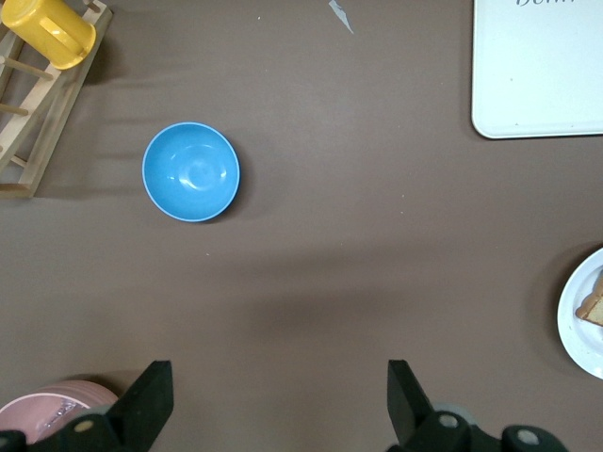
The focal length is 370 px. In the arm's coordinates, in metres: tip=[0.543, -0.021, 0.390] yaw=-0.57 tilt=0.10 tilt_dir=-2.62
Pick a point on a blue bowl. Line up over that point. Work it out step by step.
Blue bowl: at (191, 171)
Spot straight below the gripper: (309, 226)
Gap right in the picture ≈ -0.171 m
Gap up in the picture ≈ 0.084 m
Picture right, in the arm's axes = (cos(yaw), sin(yaw)) = (cos(-0.57), sin(-0.57)) = (0.842, -0.540)
Picture up, in the arm's axes = (-sin(yaw), cos(yaw)) = (0.540, 0.842)
Move = gap right * picture right + gap up * picture up = -0.171 * (0.842, -0.540) + 0.084 * (0.540, 0.842) = (-0.099, 0.163) m
Goal = tip + move = (0.543, -0.021) + (-0.099, 0.163) = (0.444, 0.142) m
Length of the move = sqrt((-0.099)^2 + 0.163^2) = 0.191 m
Lined up before moving (within 0.02 m)? 0.191 >= 0.02, so no
